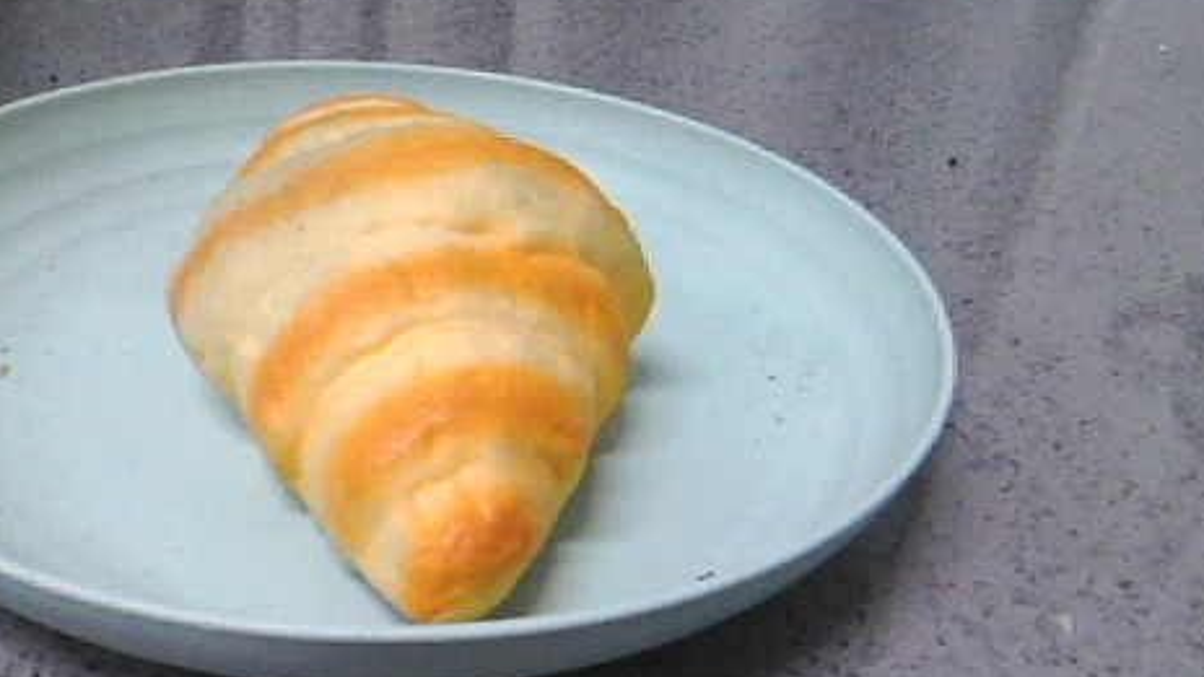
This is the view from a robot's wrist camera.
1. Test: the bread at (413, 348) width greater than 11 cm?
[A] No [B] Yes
[A] No
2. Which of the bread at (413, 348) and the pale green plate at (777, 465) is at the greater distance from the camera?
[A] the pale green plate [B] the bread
[A] the pale green plate
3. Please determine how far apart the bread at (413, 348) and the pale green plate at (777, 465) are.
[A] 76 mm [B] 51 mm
[A] 76 mm
